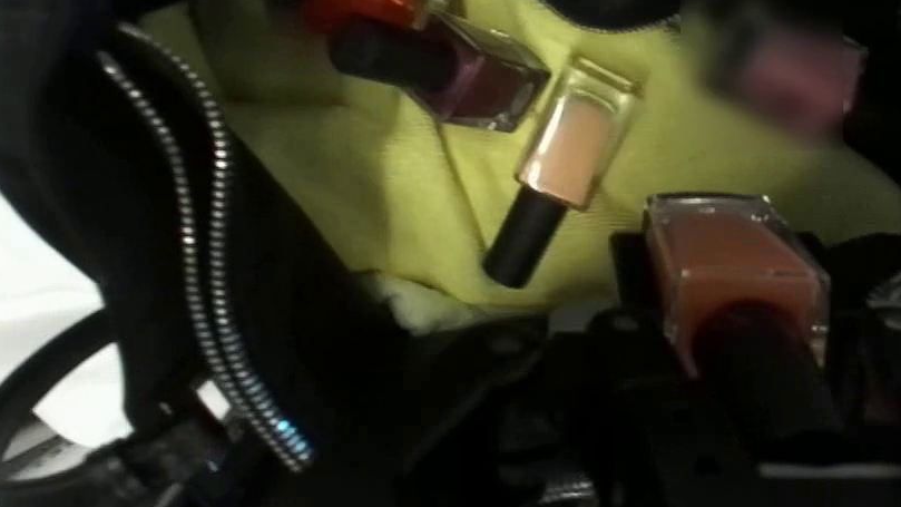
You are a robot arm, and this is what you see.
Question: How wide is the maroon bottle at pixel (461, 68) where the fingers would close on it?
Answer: roughly 2.8cm

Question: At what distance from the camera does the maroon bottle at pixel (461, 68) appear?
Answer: roughly 24.2cm

